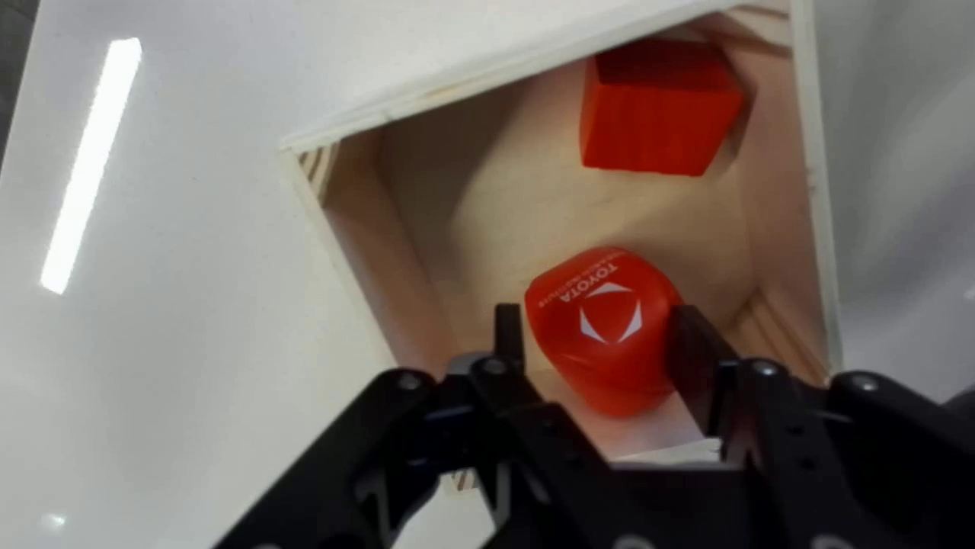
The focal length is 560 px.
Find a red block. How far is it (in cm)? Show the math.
Position in the image: (660, 121)
Edge pixels: (658, 173), (669, 39)
Size in pixels = sqrt((669 - 658)^2 + (173 - 39)^2) = 134 px
Physical size: about 4.1 cm
Distance = focal length * physical size / size in pixels = 560 * 4.1 / 134 = 17.1 cm
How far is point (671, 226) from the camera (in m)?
0.21
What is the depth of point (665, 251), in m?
0.21
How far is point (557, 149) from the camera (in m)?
0.20
